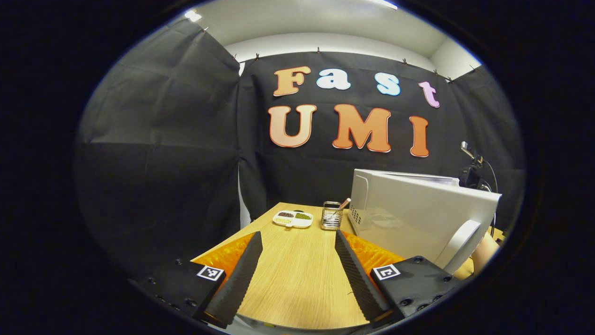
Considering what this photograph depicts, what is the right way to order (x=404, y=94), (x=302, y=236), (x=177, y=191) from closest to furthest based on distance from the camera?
(x=302, y=236) → (x=177, y=191) → (x=404, y=94)

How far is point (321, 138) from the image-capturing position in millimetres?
861

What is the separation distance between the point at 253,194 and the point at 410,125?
1.203 metres

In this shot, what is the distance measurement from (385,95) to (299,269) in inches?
43.28

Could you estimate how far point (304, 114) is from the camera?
0.885 metres

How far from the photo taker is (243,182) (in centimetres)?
102.9

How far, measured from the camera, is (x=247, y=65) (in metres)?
1.028

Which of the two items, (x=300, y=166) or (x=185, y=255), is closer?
(x=185, y=255)

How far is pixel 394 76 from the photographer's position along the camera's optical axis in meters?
0.737

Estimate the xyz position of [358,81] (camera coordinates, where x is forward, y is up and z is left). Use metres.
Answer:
(0.810, 0.664, -0.416)

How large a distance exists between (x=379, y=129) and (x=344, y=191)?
1.537ft

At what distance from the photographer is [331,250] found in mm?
343

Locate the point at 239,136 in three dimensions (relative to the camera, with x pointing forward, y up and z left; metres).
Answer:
(1.030, 0.259, 0.423)

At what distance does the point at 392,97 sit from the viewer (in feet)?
2.460

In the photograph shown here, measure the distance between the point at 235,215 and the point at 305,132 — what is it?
78.0 centimetres

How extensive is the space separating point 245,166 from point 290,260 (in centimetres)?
86.0

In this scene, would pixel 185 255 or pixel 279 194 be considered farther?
pixel 279 194

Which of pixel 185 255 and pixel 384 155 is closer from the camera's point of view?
pixel 185 255

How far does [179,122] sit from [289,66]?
0.923 m

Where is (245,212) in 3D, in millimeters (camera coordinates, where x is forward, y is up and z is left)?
(1053, -384, 395)

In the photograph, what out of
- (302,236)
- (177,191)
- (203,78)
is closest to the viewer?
(302,236)

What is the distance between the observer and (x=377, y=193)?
0.351 metres

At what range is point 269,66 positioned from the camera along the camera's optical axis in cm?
97.7
